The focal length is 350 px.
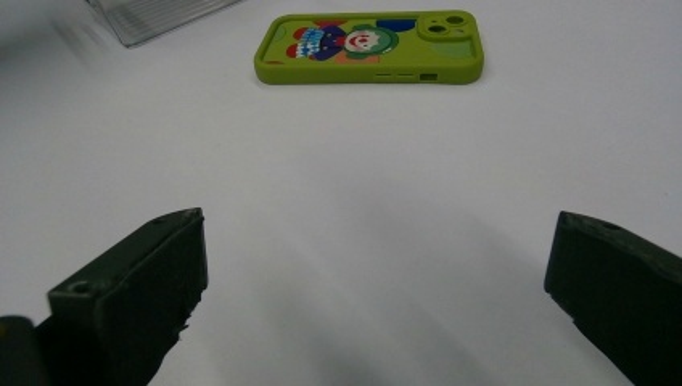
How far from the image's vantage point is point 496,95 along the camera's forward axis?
211 mm

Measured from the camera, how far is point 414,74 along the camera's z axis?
0.221 meters

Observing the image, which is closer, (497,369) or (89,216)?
(497,369)

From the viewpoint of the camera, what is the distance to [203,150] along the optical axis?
20.6cm

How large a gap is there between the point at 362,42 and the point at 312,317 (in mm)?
189

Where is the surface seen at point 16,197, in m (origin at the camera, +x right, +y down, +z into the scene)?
(-0.184, 0.002, 0.197)

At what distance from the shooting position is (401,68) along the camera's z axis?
0.723 feet

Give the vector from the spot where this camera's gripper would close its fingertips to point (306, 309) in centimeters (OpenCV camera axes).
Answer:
(-2.3, 4.0, 2.8)

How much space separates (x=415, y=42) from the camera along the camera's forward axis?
23.7 cm

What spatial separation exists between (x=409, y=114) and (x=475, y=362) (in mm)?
136

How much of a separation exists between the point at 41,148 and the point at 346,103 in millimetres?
198

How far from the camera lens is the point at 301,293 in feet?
0.473

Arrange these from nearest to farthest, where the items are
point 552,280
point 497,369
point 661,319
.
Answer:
point 661,319 < point 552,280 < point 497,369

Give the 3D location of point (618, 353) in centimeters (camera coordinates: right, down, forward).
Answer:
(5.7, 3.3, 7.1)

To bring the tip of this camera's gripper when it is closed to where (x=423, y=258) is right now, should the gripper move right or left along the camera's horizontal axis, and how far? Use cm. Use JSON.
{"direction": "right", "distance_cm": 2.6}

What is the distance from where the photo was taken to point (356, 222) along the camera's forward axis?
0.164m

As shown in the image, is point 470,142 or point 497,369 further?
point 470,142

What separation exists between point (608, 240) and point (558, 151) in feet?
0.410

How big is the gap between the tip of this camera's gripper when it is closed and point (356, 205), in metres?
0.058

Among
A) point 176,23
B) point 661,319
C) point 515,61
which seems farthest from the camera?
point 176,23

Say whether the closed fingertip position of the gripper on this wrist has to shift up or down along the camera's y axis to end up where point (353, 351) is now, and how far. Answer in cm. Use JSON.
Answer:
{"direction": "down", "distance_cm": 5.2}

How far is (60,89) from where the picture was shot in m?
0.266

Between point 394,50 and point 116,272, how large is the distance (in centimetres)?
21.7

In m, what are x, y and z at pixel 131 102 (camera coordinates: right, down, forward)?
(-0.148, -0.064, 0.245)

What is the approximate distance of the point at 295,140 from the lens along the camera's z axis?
0.203m

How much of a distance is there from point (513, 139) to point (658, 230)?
73mm

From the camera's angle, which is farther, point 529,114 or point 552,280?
point 529,114
